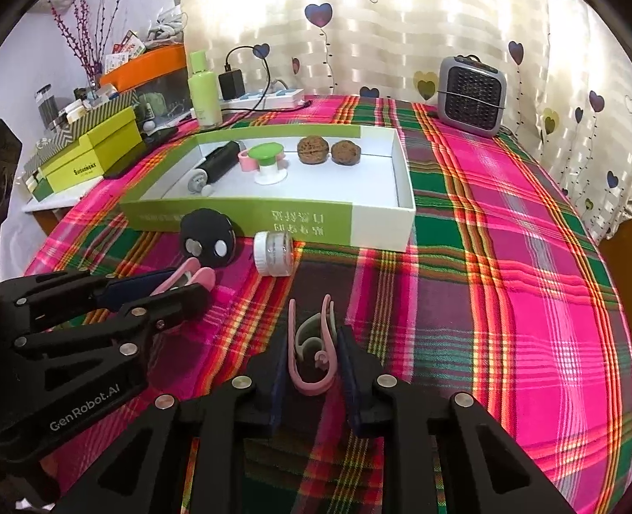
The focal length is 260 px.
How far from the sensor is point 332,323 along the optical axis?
0.117 meters

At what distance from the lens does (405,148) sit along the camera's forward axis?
277 mm

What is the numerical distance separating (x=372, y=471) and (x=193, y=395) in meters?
0.095

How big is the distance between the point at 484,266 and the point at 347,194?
0.406 ft

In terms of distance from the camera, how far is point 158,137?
0.372 meters

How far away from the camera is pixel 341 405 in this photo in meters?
0.103

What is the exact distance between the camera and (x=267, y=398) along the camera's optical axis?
0.070 meters

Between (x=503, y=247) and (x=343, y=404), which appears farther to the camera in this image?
(x=503, y=247)

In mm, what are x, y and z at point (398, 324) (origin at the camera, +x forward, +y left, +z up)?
(131, -45, -36)

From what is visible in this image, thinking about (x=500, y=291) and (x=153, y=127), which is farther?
(x=153, y=127)

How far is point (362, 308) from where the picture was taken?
0.139 m

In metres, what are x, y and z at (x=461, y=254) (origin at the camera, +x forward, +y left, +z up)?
(0.160, -0.102, 0.003)

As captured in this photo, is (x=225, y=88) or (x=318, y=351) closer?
(x=318, y=351)

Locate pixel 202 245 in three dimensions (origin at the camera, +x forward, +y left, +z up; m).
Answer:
(0.159, 0.076, 0.008)

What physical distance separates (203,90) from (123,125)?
21.0cm

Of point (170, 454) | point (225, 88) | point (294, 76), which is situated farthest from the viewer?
point (294, 76)

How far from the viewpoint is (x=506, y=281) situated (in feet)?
0.464

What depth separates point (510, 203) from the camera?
20.3cm

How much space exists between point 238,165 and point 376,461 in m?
0.286

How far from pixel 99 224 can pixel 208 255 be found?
0.678ft

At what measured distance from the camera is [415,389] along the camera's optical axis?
0.228ft

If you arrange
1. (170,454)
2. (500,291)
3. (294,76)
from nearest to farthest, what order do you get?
(170,454) → (500,291) → (294,76)

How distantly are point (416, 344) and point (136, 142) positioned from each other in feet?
2.041
